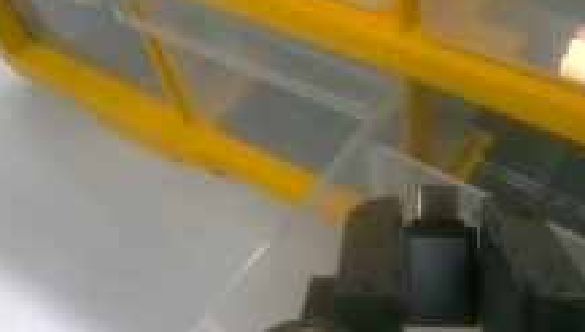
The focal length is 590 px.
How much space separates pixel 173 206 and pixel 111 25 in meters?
0.085

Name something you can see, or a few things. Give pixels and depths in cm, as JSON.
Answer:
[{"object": "small dark rectangular block", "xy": [438, 279], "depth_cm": 9.2}]

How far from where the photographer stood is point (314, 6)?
17.5 centimetres

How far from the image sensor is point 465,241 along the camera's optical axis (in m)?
0.092

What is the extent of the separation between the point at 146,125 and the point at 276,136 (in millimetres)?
74

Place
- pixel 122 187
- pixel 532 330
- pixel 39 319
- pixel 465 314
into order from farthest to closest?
pixel 122 187 → pixel 39 319 → pixel 465 314 → pixel 532 330

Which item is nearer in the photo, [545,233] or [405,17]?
[545,233]

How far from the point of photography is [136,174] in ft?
1.007

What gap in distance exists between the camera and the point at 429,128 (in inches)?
6.91

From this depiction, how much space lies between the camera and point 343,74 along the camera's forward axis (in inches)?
7.07

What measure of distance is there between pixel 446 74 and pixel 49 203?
0.221 metres

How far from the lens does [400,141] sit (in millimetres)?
173

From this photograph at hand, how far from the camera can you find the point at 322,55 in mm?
182

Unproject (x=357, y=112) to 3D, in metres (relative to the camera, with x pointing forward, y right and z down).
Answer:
(0.177, 0.020, -0.016)

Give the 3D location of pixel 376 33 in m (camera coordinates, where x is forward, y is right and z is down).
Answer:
(0.162, 0.023, -0.036)

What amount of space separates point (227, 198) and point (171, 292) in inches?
2.07

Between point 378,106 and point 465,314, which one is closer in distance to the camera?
point 465,314

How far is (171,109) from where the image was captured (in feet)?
0.971
